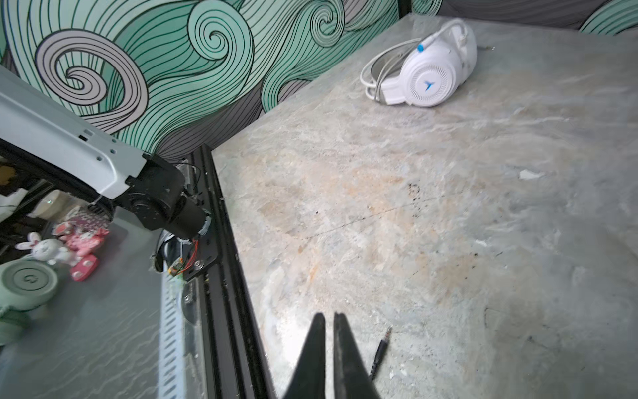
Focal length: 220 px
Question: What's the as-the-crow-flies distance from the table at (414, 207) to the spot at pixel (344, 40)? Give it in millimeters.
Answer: 600 mm

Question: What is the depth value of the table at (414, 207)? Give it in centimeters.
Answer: 32 cm

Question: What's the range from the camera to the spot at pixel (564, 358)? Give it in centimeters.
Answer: 19 cm

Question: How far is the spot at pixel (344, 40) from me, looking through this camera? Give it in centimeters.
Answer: 69 cm

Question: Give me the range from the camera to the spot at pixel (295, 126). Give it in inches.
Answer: 22 in

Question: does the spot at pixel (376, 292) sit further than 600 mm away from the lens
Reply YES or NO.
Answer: NO

